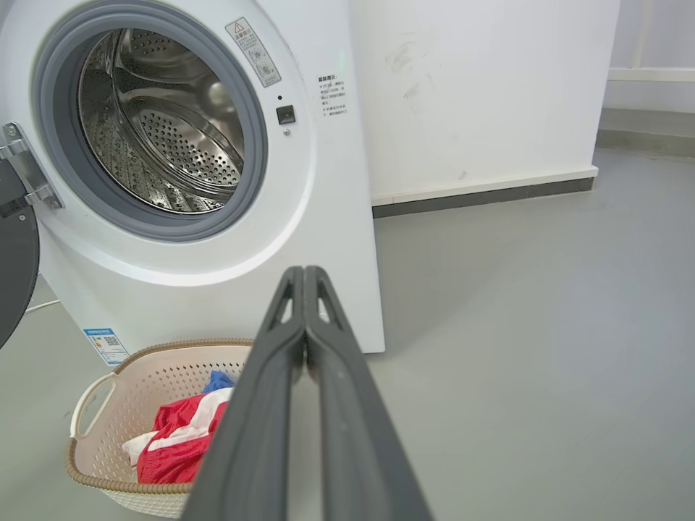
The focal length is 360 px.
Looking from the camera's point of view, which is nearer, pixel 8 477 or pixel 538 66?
pixel 8 477

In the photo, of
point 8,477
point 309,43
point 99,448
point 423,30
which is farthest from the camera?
point 423,30

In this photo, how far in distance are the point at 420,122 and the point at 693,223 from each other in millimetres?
721

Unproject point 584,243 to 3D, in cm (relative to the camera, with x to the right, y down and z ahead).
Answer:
(58.4, -4.3, 96.3)

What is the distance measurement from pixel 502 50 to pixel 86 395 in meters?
1.176

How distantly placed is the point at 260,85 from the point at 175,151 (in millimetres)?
535

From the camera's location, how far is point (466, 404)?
635 mm

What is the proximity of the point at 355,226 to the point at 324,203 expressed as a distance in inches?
2.35

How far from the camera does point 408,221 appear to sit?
3.832ft

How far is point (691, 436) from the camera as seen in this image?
21.80 inches

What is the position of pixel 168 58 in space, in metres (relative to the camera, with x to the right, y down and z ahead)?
(-0.402, -0.457, 0.748)

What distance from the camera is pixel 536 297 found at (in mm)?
828

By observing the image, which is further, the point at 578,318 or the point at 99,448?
the point at 578,318

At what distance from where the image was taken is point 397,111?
1023 millimetres

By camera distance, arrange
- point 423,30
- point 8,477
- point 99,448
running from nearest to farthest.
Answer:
point 99,448, point 8,477, point 423,30

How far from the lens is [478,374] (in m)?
0.682

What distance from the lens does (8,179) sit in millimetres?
452

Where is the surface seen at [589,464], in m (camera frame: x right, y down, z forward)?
(0.339, 0.287, 0.539)

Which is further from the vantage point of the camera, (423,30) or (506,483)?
(423,30)

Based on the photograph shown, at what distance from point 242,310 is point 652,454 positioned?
653 mm

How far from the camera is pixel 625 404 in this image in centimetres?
60.7

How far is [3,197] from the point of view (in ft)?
1.479

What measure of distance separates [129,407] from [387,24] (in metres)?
1.027
